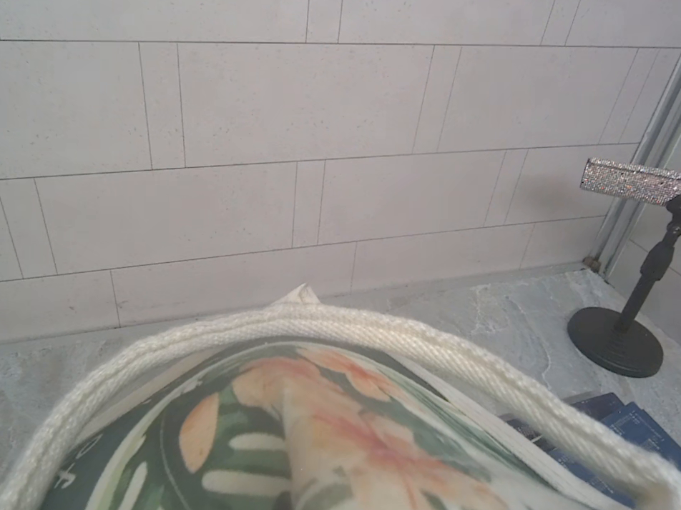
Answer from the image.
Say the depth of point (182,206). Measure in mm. around 560mm
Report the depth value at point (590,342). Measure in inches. around 26.0in
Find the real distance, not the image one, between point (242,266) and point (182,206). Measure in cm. around 11.6cm
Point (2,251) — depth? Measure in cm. around 51.5cm
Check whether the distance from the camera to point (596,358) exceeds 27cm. yes
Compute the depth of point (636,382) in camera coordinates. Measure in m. around 0.632m
